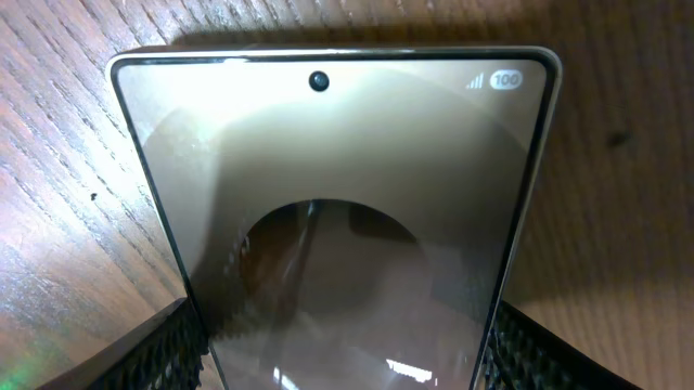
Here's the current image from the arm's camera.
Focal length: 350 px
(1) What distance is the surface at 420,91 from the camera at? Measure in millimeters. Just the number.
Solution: 61
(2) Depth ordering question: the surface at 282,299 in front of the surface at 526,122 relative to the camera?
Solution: No.
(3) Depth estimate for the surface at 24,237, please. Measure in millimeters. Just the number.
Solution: 98
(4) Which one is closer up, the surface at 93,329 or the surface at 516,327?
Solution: surface at 516,327
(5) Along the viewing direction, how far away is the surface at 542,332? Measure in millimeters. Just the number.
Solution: 76
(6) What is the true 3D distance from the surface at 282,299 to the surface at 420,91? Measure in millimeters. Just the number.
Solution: 57
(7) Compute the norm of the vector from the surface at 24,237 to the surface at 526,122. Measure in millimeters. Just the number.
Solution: 130
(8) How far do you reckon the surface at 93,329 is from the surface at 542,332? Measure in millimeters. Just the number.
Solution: 134
